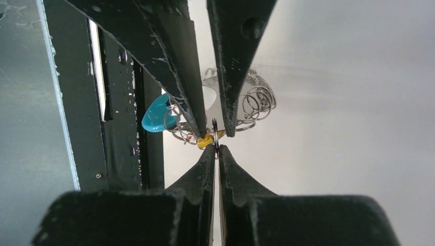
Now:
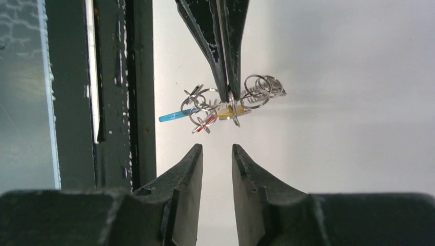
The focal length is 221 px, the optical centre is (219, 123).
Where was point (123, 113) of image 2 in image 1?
[129, 94]
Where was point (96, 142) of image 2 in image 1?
[104, 120]
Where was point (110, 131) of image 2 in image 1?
[117, 111]
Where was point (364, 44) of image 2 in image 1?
[416, 28]
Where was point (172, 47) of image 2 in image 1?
hidden
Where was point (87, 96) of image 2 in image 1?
[92, 74]
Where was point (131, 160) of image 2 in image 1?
[138, 140]
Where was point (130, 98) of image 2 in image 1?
[136, 77]
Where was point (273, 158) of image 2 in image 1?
[283, 150]
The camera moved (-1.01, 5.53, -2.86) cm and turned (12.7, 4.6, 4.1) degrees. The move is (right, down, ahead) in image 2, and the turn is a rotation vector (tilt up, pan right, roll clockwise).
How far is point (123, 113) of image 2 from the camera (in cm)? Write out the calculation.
Same point in image 1: (129, 94)
Lens distortion: small
Without the rotation = (129, 94) rotated by (-12.7, -4.6, -4.1) degrees = (108, 150)
Parallax in y = 150 - 113 = 37 px
Pixels from centre = 150 - 123 = 27 px
Depth = (focal length * move down - pixels from centre * move ahead) / parallax = (221 * 5.53 - 27 * (-2.86)) / 37 = (1222.13 - (-77.22)) / 37 = 1299.35 / 37 = 35.1 cm
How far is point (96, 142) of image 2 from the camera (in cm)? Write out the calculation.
Same point in image 1: (104, 120)
Lens distortion: small
Without the rotation = (104, 120) rotated by (-12.7, -4.6, -4.1) degrees = (79, 180)
Parallax in y = 180 - 142 = 38 px
Pixels from centre = 180 - 123 = 57 px
Depth = (focal length * move down - pixels from centre * move ahead) / parallax = (221 * 5.53 - 57 * (-2.86)) / 38 = (1222.13 - (-163.02)) / 38 = 1385.15 / 38 = 36.5 cm
